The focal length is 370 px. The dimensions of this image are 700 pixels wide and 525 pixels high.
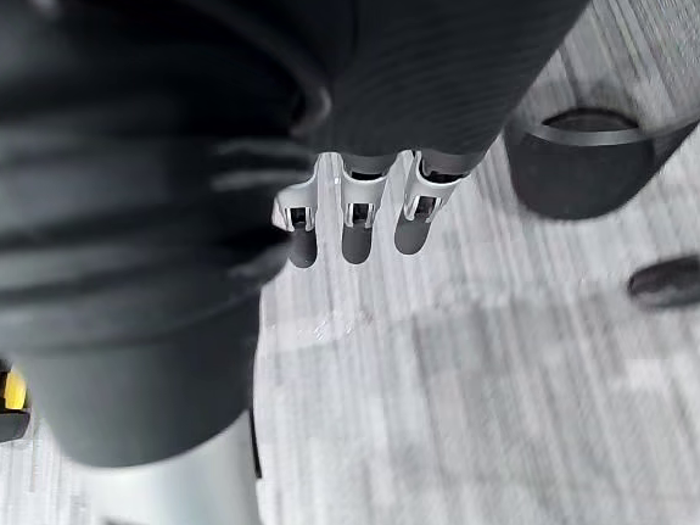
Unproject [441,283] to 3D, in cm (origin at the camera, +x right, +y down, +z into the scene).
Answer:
(14.1, 3.3, 57.0)

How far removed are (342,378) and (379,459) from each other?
131mm

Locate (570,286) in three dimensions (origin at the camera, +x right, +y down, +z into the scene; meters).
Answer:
(0.298, 0.034, 0.506)

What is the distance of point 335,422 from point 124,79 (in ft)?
1.995

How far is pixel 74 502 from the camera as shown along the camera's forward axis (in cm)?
79.8

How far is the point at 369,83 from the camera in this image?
0.070 metres

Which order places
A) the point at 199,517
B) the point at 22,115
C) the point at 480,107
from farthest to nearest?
the point at 480,107, the point at 199,517, the point at 22,115

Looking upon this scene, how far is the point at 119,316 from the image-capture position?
4.5cm

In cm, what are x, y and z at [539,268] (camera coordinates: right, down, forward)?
(26.5, 1.0, 52.3)

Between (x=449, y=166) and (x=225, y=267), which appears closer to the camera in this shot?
(x=225, y=267)

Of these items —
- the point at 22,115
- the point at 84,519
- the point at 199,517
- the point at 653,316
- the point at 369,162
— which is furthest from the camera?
the point at 84,519

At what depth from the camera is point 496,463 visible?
19.18 inches

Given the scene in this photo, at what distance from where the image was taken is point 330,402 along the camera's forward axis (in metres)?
0.592

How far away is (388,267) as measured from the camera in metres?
0.609

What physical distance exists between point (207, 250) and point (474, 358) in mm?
535

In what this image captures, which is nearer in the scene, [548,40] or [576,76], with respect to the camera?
[548,40]

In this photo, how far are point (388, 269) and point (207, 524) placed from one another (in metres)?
0.556

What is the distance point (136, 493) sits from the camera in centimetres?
5.5

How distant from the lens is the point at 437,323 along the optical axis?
1.829 ft

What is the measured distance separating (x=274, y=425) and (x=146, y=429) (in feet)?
2.087

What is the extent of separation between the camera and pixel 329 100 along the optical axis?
0.067 meters

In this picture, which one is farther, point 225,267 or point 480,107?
point 480,107

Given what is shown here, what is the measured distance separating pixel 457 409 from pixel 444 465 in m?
0.079
